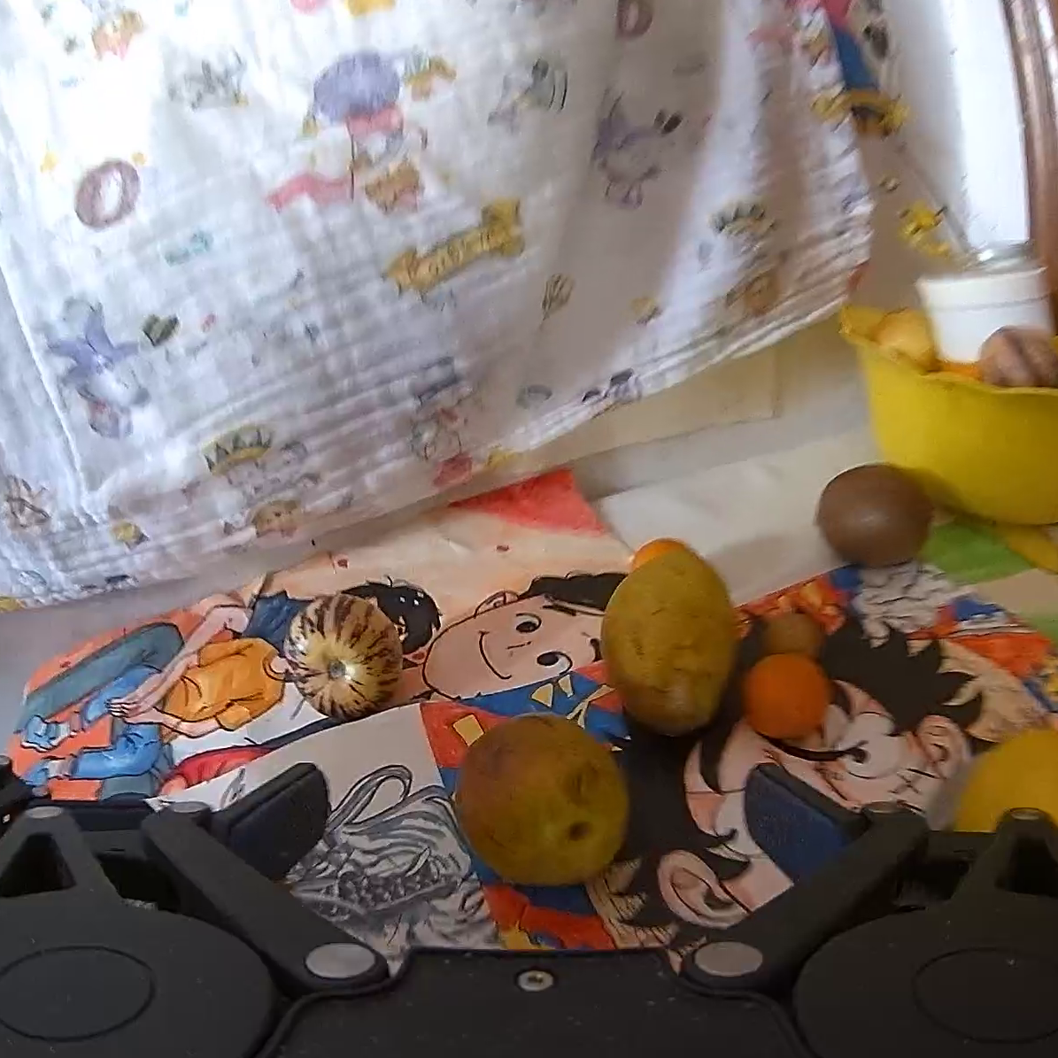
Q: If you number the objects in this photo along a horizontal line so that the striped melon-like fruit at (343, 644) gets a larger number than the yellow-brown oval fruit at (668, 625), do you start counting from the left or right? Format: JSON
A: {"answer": "right"}
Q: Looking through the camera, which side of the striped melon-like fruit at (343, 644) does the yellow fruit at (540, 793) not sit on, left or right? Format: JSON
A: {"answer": "left"}
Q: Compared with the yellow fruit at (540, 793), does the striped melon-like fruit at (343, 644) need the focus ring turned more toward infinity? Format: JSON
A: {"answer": "yes"}
